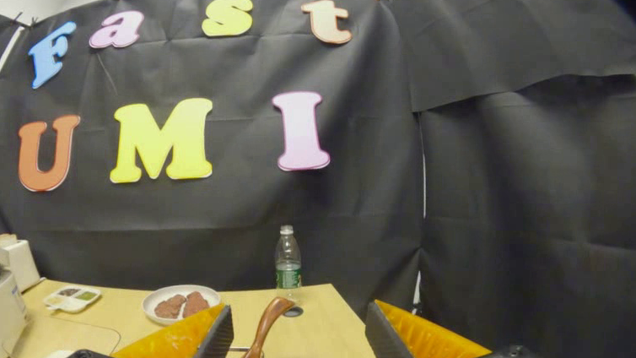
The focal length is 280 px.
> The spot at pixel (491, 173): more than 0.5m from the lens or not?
Yes.
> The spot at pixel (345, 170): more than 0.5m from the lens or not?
Yes.
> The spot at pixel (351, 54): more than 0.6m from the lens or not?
Yes.
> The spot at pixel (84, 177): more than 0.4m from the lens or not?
Yes.
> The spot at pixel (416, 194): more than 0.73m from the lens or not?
Yes.
